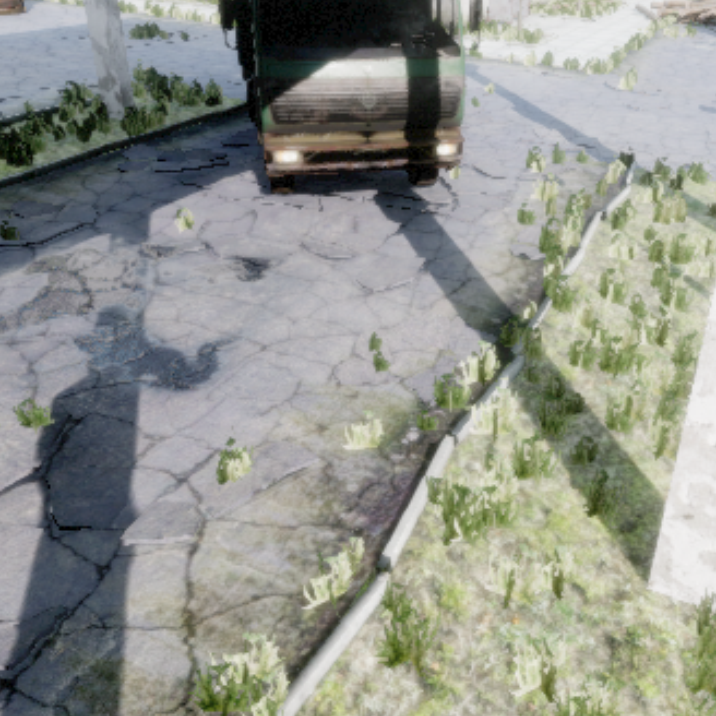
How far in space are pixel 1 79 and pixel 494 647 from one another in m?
18.8

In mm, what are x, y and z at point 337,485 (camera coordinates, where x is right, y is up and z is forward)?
(-121, -1024, 6247)

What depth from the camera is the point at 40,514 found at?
6238mm

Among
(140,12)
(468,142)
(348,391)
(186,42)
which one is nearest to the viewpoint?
(348,391)

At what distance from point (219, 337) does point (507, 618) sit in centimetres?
454

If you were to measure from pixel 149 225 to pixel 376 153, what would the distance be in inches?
138

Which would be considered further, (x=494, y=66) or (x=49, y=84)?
(x=494, y=66)

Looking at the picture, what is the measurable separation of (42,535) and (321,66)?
21.1 feet

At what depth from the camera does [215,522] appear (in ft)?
19.8

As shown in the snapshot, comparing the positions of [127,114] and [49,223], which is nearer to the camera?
[49,223]

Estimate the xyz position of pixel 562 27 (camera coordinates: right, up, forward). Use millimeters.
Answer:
(9001, 14741, 28297)

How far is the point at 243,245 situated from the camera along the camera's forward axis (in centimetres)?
1009

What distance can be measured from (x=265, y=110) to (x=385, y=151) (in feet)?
5.74

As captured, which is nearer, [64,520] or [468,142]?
[64,520]

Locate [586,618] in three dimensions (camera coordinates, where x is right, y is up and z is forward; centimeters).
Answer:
(162, -180, 503)

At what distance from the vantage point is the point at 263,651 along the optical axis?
4781 millimetres

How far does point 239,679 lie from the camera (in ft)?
16.0

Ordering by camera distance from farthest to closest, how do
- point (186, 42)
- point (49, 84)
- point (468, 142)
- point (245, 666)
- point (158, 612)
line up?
point (186, 42)
point (49, 84)
point (468, 142)
point (158, 612)
point (245, 666)

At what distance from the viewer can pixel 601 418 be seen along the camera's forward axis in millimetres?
6732

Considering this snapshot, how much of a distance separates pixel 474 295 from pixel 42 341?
15.9 ft

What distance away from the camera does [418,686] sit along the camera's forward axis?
4783mm

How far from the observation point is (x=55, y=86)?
17.9 metres

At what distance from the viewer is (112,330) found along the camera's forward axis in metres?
8.43
